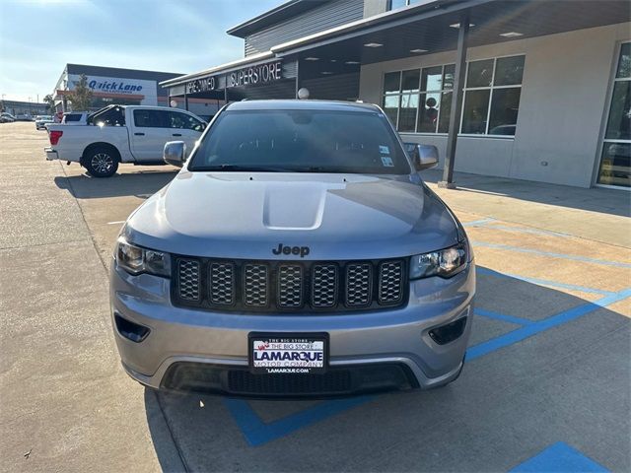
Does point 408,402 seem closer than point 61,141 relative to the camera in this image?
Yes

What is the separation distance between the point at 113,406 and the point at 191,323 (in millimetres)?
1021

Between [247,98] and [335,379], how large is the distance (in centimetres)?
2979

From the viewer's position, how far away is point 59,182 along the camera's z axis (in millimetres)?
11062

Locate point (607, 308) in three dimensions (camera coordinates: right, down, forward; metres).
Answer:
(2.62, 0.65, 3.97)

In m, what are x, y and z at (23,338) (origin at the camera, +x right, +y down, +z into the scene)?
(-2.17, 0.76, 3.30)

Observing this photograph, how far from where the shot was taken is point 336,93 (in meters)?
21.1

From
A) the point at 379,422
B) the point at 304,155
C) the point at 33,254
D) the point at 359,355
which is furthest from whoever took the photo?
the point at 33,254

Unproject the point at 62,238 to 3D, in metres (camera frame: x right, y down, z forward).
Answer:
(-3.39, 0.03, 5.95)

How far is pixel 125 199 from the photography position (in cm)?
887

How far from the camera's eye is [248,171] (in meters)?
3.01

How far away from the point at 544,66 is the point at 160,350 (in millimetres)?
12565

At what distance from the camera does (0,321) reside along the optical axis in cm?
355

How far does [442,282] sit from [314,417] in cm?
105

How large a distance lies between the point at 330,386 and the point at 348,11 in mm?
20771

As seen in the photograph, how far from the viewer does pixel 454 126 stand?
1059cm

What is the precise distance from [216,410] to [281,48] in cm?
1499

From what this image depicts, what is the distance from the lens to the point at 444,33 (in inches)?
452

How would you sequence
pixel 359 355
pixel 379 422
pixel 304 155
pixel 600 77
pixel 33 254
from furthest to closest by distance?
pixel 600 77 → pixel 33 254 → pixel 304 155 → pixel 379 422 → pixel 359 355

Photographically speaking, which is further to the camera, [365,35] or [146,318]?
[365,35]

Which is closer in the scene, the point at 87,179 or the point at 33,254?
the point at 33,254

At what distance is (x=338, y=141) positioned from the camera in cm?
349

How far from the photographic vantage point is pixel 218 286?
6.73 ft
